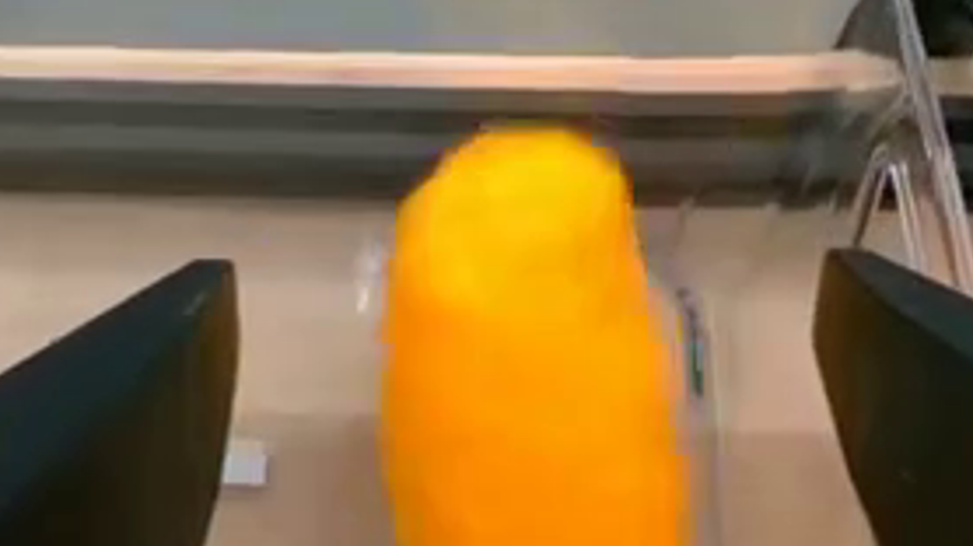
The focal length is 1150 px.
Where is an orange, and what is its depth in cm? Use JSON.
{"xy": [533, 463], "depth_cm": 18.4}
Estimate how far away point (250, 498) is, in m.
0.23
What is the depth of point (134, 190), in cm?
26.9
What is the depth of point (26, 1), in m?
1.40
